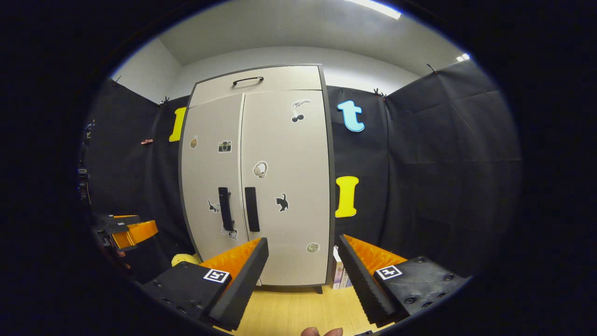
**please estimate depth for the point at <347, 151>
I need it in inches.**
38.1

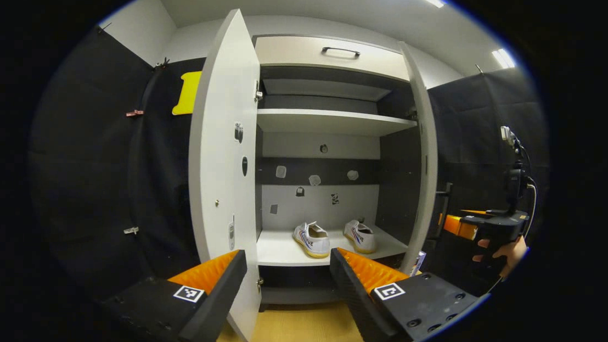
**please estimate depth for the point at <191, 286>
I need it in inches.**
2.7

